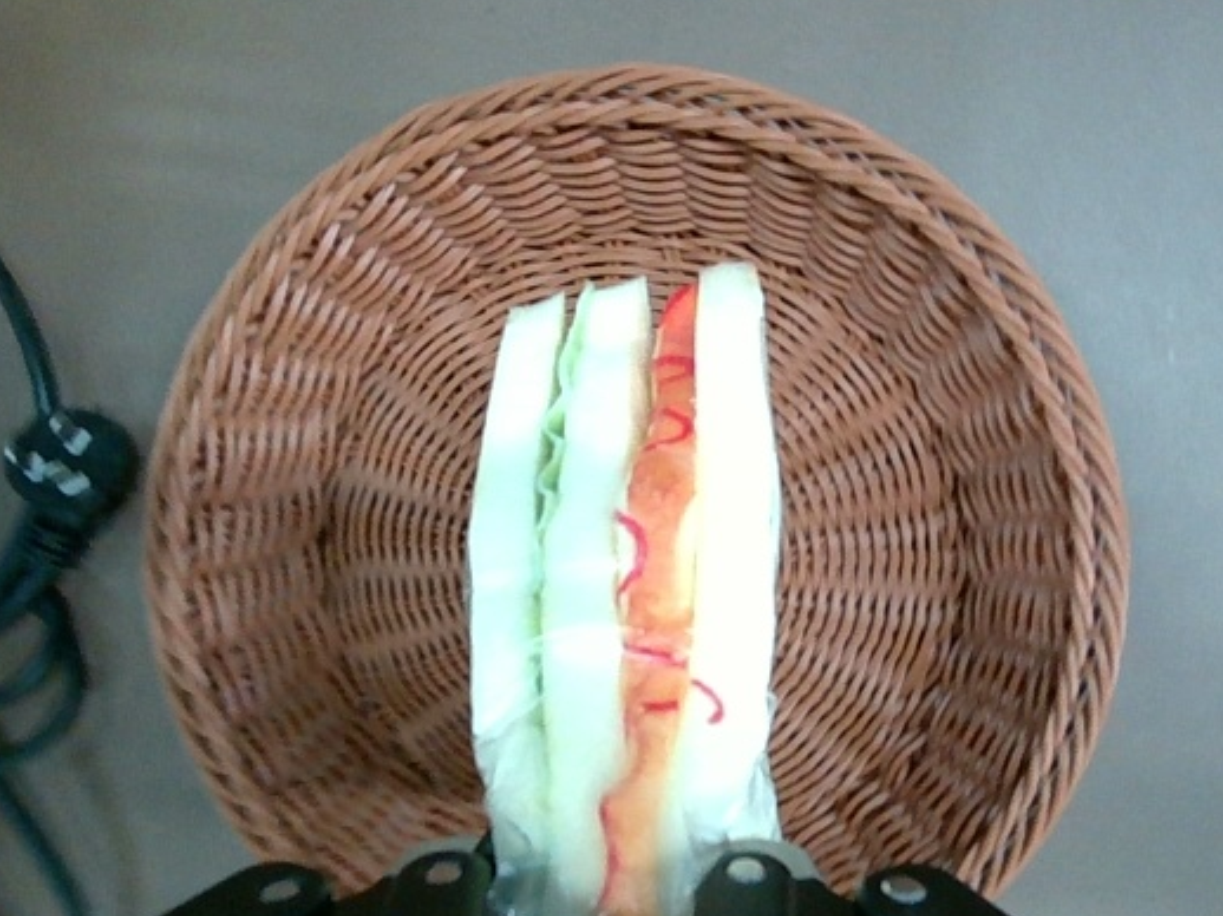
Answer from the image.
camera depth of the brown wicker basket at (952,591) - 305 mm.
